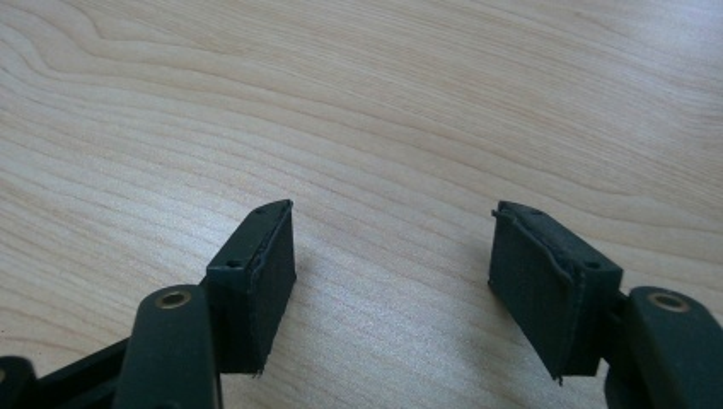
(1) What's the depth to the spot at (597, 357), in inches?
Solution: 2.7 inches
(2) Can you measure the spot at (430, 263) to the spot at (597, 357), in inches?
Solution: 1.9 inches
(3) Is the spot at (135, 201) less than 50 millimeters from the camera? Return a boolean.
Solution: false
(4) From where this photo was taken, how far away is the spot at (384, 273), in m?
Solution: 0.109 meters
